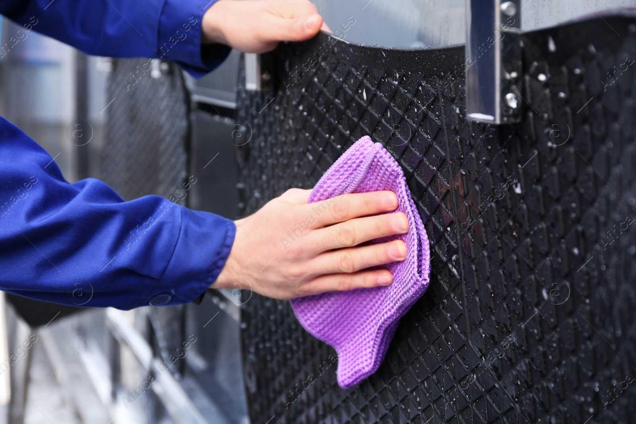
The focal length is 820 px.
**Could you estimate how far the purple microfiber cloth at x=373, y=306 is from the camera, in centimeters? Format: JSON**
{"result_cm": 83.4}

